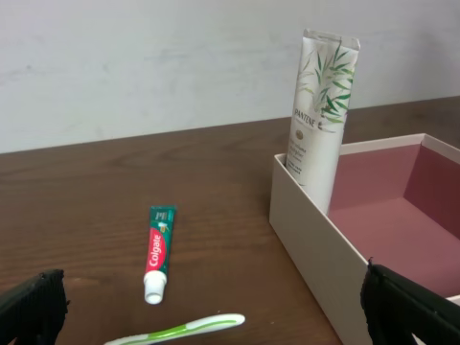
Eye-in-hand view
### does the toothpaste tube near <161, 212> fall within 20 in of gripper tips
yes

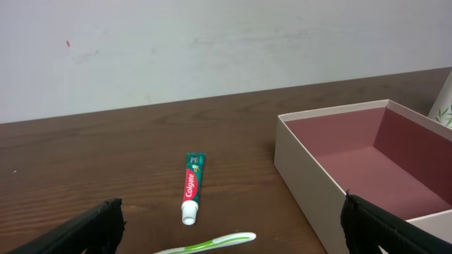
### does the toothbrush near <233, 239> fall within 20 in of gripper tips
yes

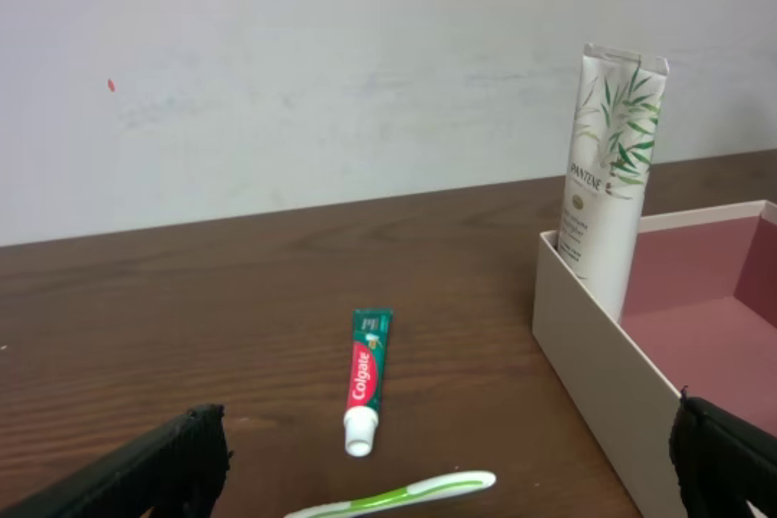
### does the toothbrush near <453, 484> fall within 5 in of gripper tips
no

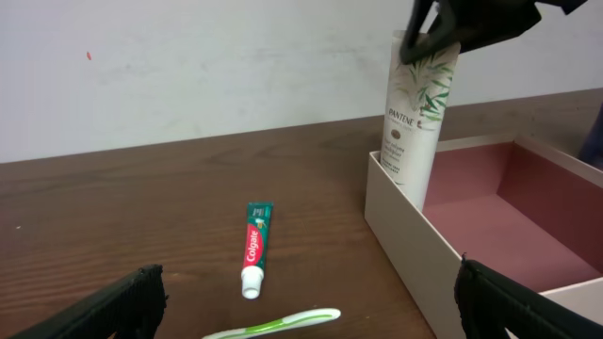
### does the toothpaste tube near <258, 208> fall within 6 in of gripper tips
no

